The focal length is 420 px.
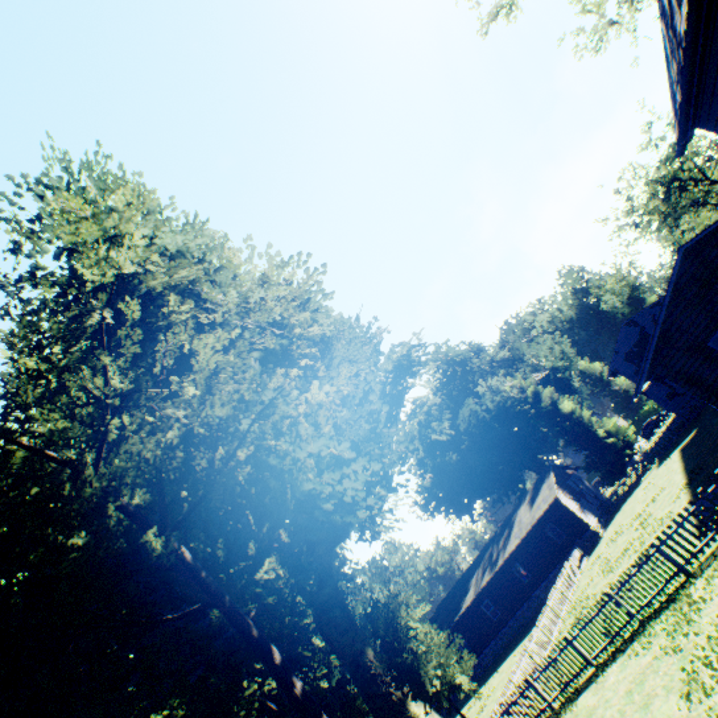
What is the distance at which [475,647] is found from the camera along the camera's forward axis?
133 feet

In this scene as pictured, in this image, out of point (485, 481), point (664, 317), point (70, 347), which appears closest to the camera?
point (70, 347)

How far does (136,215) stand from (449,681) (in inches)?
931

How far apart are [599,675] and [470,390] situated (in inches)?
1918

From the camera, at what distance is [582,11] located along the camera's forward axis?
864 inches

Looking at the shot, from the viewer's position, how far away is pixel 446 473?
53.4 m

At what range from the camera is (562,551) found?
3606cm

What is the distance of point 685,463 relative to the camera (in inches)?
1025

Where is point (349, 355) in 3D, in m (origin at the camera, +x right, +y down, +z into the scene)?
(-0.66, -0.32, 32.38)

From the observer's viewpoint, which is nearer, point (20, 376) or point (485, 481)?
point (20, 376)

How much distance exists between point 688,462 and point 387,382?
79.4ft

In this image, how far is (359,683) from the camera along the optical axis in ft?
79.0

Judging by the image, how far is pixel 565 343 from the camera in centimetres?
5581

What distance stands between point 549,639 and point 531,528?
15195 mm

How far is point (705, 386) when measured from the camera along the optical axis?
699 inches

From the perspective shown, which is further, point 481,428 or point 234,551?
point 481,428

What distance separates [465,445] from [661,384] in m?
22.8

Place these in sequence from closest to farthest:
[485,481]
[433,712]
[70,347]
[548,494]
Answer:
[70,347], [433,712], [548,494], [485,481]

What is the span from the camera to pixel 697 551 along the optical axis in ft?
45.1

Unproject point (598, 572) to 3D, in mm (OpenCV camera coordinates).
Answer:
(15062, 13280, 26381)

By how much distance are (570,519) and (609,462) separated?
9.81 m

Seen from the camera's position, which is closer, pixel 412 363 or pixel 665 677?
pixel 665 677

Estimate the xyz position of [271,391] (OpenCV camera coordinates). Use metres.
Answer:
(-3.02, 1.10, 14.95)
